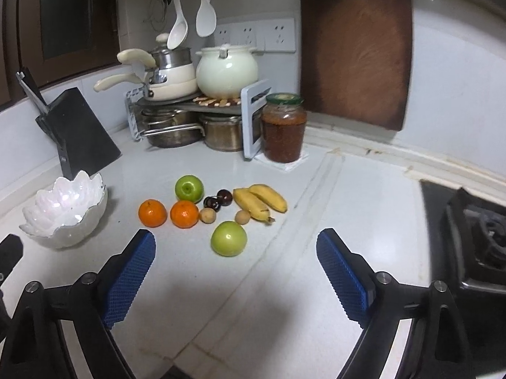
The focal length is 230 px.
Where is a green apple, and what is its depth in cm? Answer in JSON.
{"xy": [188, 188], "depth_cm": 37.8}
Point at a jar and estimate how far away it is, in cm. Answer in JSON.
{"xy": [284, 118], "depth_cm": 44.9}
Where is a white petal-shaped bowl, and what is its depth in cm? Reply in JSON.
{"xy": [64, 214], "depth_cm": 35.9}
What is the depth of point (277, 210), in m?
0.361
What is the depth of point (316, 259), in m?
0.277
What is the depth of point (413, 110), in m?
0.394
